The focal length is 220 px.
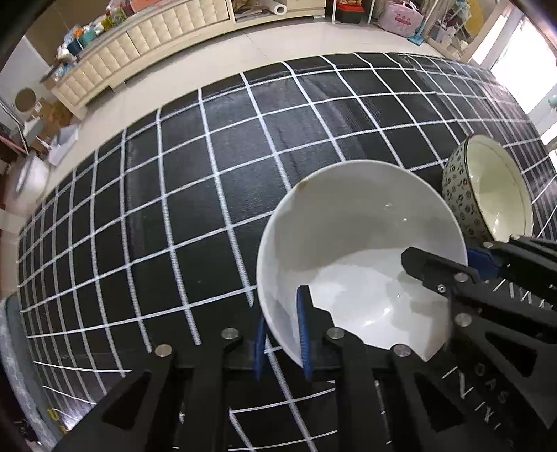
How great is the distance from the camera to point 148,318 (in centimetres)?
13.7

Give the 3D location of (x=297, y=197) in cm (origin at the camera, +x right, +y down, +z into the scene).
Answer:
(0.9, -1.4, 10.8)

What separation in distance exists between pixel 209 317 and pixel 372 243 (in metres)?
0.119

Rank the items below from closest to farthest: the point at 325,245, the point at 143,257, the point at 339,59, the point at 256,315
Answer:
the point at 256,315, the point at 325,245, the point at 143,257, the point at 339,59

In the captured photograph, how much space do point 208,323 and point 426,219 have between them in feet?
0.514

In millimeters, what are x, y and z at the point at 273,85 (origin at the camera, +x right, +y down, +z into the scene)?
(-5, -140, 184)

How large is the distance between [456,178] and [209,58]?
1211 mm

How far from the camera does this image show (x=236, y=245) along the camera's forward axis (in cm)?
14.7

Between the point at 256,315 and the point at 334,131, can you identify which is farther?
the point at 334,131

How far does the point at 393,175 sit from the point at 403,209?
0.024 m

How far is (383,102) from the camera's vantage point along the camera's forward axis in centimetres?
17.4

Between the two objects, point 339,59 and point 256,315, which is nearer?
point 256,315

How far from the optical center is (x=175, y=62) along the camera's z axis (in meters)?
0.863

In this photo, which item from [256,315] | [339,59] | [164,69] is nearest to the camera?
[256,315]

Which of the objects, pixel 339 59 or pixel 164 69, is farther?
pixel 164 69

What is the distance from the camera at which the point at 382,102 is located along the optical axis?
17.4 centimetres

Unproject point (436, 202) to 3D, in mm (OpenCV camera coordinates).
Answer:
(92, -15, 102)

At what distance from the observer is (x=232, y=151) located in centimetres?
16.6

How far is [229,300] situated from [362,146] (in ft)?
0.512

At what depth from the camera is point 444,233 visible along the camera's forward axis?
0.332 ft

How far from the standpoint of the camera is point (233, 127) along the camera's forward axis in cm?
17.3

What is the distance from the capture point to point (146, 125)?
0.606 ft

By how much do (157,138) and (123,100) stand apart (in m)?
1.162
